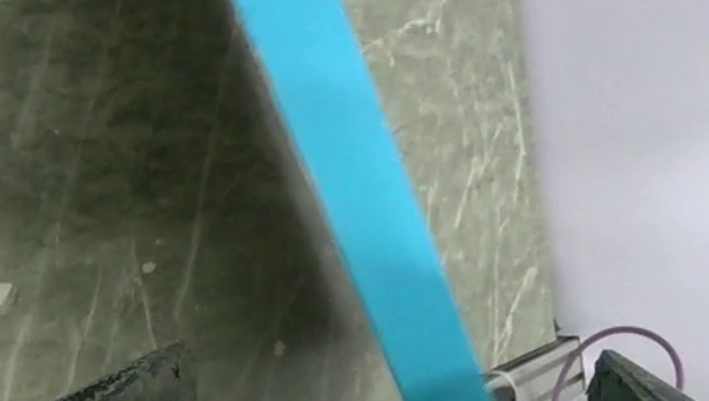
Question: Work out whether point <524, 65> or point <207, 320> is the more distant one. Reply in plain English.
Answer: It's point <524, 65>.

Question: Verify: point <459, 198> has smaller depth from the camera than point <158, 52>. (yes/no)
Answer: No.

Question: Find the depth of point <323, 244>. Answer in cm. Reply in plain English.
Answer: Approximately 50.6 cm.

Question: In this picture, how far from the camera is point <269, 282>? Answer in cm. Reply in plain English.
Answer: Roughly 46.1 cm.

